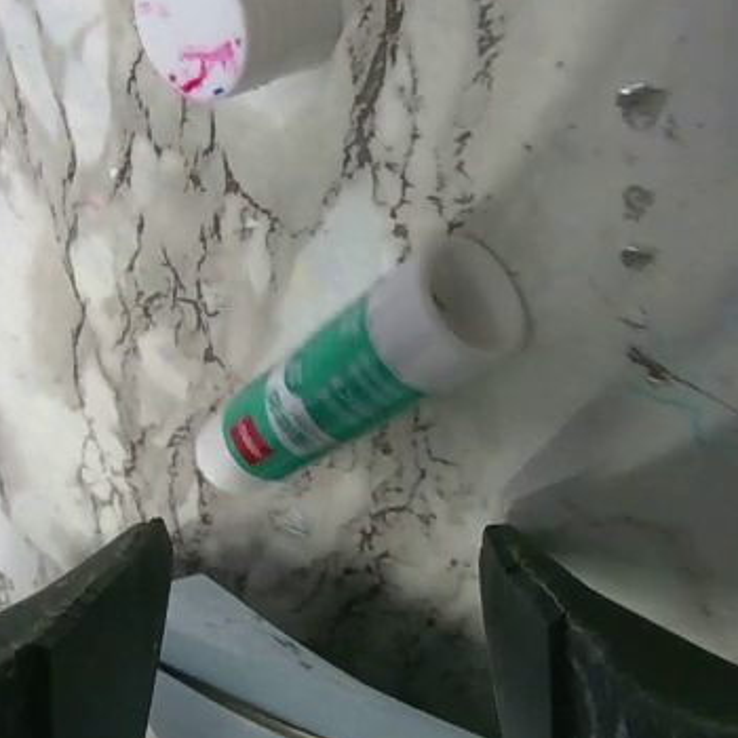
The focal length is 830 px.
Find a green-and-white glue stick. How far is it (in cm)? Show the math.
Location: (374, 357)
Edges: (327, 322), (380, 423)
Span in the image = √((380 − 327)² + (423 − 322)²) = 114 px
Actual span ≈ 1.9 cm
Depth = focal length × actual span ÷ span in the image = 830 × 1.9 ÷ 114 = 13.8 cm
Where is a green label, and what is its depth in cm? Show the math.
Location: (332, 391)
Edges: (289, 361), (339, 442)
Span in the image = √((339 − 289)² + (442 − 361)²) = 95 px
Actual span ≈ 1.7 cm
Depth = focal length × actual span ÷ span in the image = 830 × 1.7 ÷ 95 = 14.9 cm
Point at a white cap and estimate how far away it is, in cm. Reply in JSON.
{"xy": [237, 5], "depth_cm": 10.0}
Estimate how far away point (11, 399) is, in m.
0.25
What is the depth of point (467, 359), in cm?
12.7
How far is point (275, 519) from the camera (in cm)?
19.5
